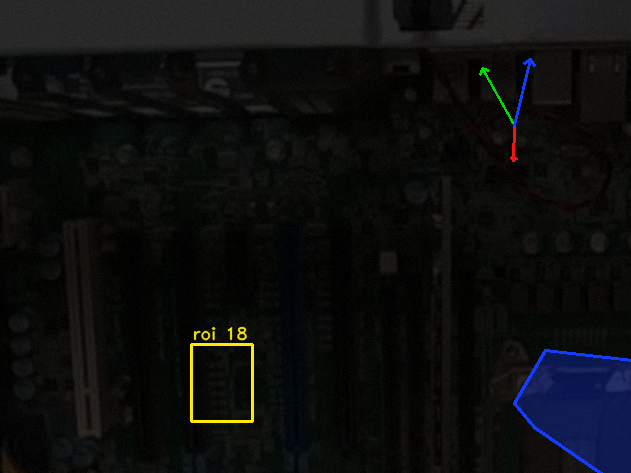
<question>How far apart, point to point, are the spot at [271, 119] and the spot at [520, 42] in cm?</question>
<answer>16.8</answer>
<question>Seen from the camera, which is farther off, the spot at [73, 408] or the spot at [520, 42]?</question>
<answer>spot at [73, 408]</answer>
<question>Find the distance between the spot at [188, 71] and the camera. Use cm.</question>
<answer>23.8</answer>
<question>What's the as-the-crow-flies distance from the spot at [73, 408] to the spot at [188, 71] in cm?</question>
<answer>17.8</answer>
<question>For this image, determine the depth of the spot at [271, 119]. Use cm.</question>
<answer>34.7</answer>
